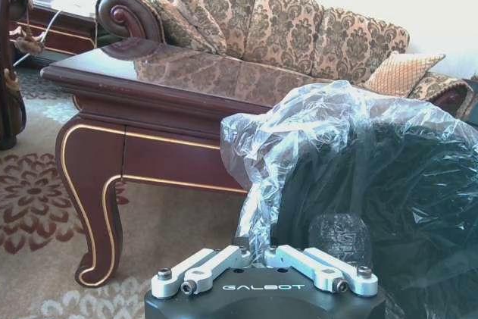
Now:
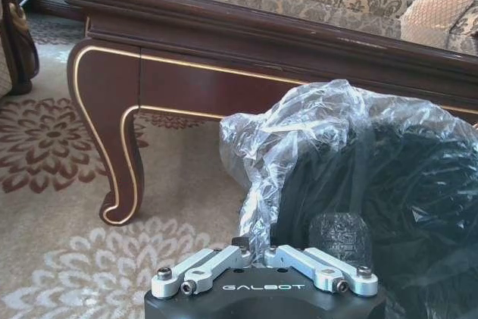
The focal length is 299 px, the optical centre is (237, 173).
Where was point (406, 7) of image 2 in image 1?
[370, 74]
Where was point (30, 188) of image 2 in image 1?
[5, 248]
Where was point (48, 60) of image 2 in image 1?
[34, 114]
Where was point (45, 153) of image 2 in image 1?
[24, 211]
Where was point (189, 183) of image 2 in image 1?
[167, 241]
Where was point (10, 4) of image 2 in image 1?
[5, 70]
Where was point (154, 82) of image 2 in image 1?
[137, 156]
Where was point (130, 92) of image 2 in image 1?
[114, 163]
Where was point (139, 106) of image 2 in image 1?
[122, 175]
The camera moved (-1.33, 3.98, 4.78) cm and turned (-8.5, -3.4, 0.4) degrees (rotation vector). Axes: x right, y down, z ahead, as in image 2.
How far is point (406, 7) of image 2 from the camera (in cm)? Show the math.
In image 1: (370, 74)
Lens distortion: small
Corrected for the turn = (370, 74) rotated by (8.5, 3.4, -0.4) degrees = (401, 17)
Shift in y = 17 - 7 = 10 px
Pixels from centre = 17 - 173 = -156 px
Depth = (focal length * move down - pixels from centre * move ahead) / shift = (299 * 3.98 - (-156) * 4.78) / 10 = (1190.02 - (-745.68)) / 10 = 1935.7 / 10 = 193.6 cm
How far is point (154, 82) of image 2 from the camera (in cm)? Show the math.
In image 1: (137, 156)
Lens distortion: small
Corrected for the turn = (137, 156) rotated by (8.5, 3.4, -0.4) degrees = (154, 112)
Shift in y = 112 - 82 = 30 px
Pixels from centre = 112 - 173 = -61 px
Depth = (focal length * move down - pixels from centre * move ahead) / shift = (299 * 3.98 - (-61) * 4.78) / 30 = (1190.02 - (-291.58)) / 30 = 1481.6 / 30 = 49.4 cm
